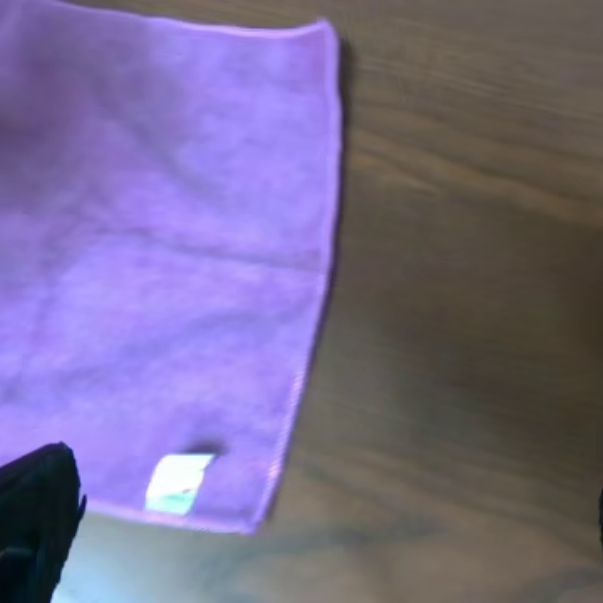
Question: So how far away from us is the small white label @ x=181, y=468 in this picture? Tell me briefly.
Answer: It's 25.8 cm away.

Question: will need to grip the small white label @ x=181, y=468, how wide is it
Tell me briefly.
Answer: Roughly 2.2 cm.

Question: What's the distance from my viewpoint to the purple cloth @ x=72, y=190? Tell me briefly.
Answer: Looks like 30.8 cm.

